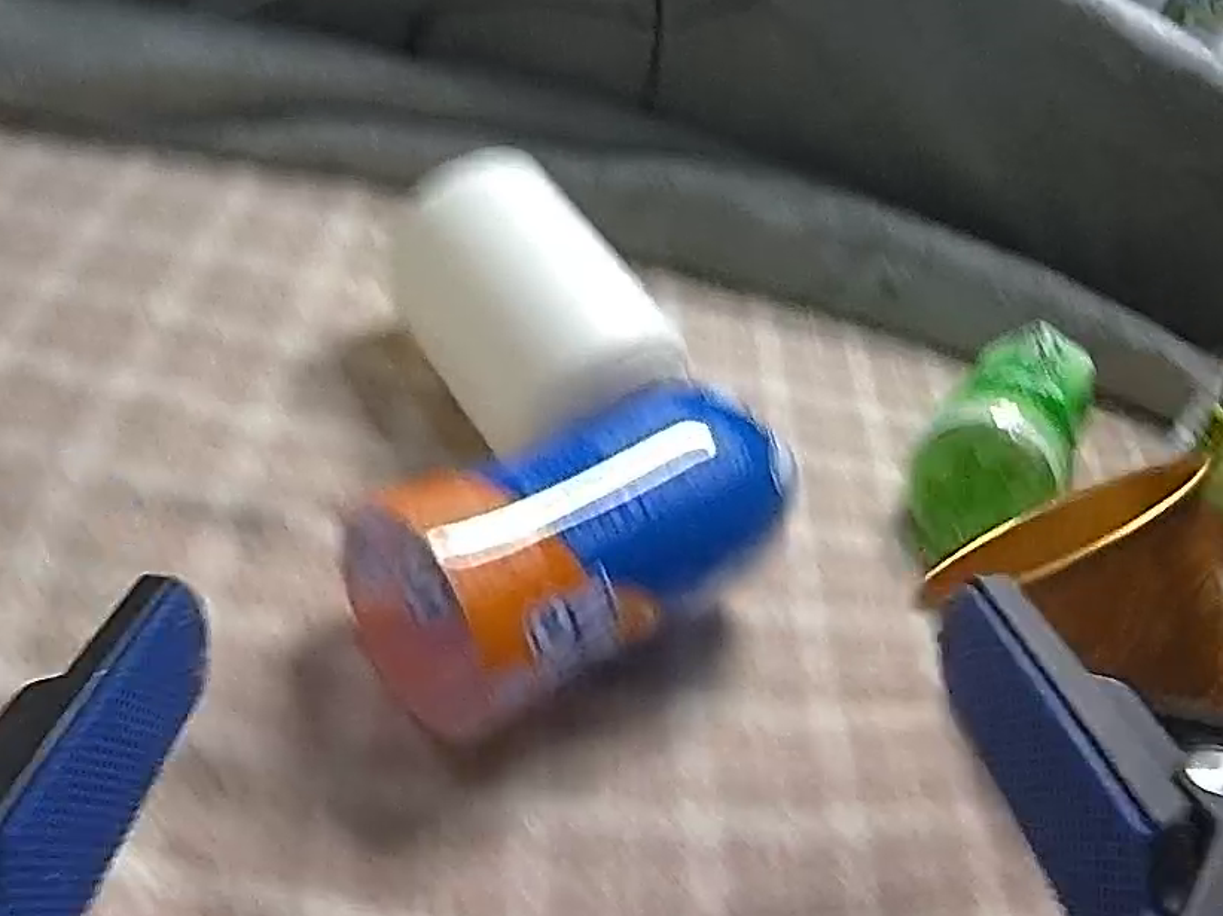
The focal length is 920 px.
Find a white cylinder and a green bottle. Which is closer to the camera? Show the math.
White cylinder: at (527, 286), depth ≈ 27.3 cm
Green bottle: at (1003, 434), depth ≈ 30.2 cm
Depths: 27.3 < 30.2
Closer: white cylinder
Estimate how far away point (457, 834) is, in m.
0.197
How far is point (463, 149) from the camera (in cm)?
39.0
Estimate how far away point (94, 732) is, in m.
0.078
